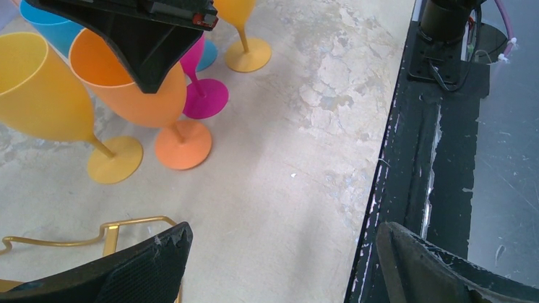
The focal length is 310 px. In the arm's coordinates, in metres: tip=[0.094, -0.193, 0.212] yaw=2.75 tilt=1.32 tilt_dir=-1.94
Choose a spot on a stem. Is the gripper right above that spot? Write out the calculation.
Stem: pixel (241, 29)
Spot straight below the gripper: (311, 291)
Gap right in the picture ~ -0.094 m
Gap up in the picture ~ 0.342 m
Picture right, in the arm's axes = (cos(yaw), sin(yaw)) = (cos(2.75), sin(2.75)) = (-0.924, 0.382)
Picture up, in the arm's axes = (-sin(yaw), cos(yaw)) = (-0.382, -0.924)
Move = gap right * picture right + gap up * picture up = -0.094 * (-0.924, 0.382) + 0.342 * (-0.382, -0.924) = (-0.044, -0.352) m
Goal = tip + move = (0.094, -0.193) + (-0.044, -0.352) = (0.050, -0.545) m
Distance to move = sqrt((-0.044)**2 + (-0.352)**2) = 0.355 m
Lined up (within 0.02 m)? 0.355 >= 0.02, so no
